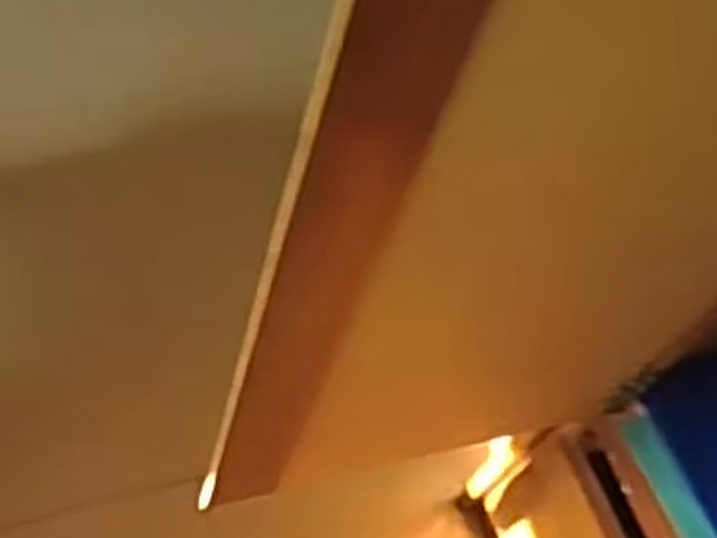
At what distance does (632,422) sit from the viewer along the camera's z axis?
3.778 feet

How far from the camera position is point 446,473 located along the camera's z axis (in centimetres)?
149.9

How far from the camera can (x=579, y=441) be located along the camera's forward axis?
1166mm

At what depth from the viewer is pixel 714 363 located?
1.226 metres
